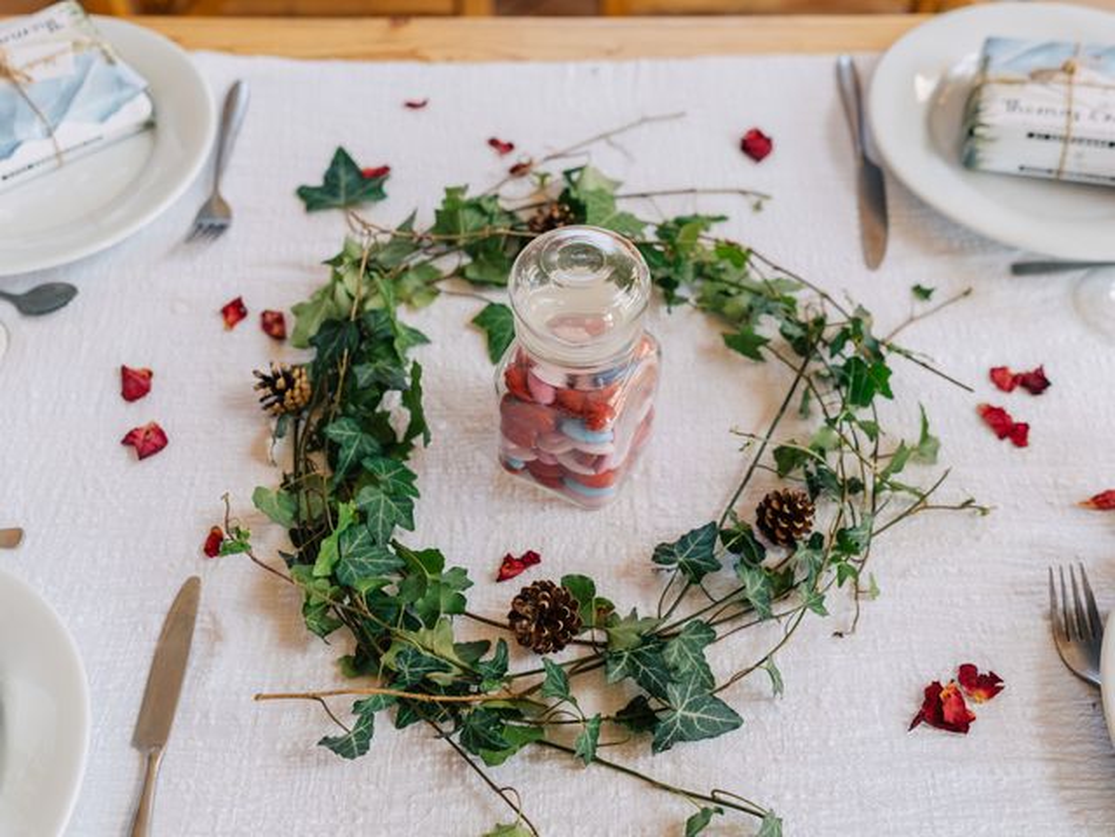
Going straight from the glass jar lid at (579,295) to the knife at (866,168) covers 33.1 centimetres.
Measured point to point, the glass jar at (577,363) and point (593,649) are 15.8 centimetres apart.
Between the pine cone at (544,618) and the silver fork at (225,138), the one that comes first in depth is the pine cone.
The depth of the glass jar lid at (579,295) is 87.1 centimetres.
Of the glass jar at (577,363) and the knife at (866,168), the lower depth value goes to the glass jar.
